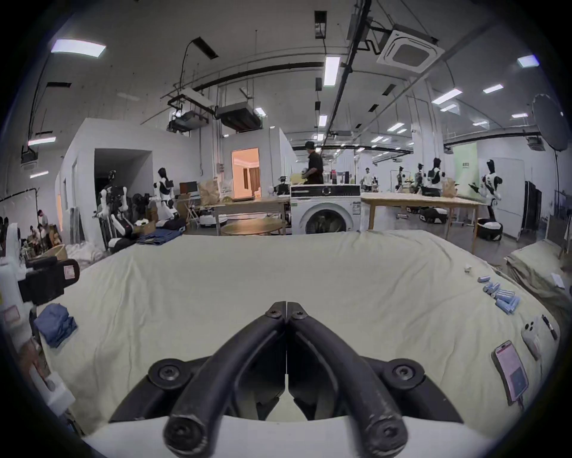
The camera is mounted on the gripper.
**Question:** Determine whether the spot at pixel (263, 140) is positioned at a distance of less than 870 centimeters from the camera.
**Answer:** Yes

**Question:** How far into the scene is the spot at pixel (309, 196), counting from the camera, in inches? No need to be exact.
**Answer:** Approx. 53 inches

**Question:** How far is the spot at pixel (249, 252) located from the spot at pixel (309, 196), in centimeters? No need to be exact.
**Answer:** Approx. 78 centimeters

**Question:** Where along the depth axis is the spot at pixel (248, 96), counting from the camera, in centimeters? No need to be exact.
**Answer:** Approx. 592 centimeters

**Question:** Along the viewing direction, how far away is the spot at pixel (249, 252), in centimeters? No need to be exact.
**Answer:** Approx. 74 centimeters

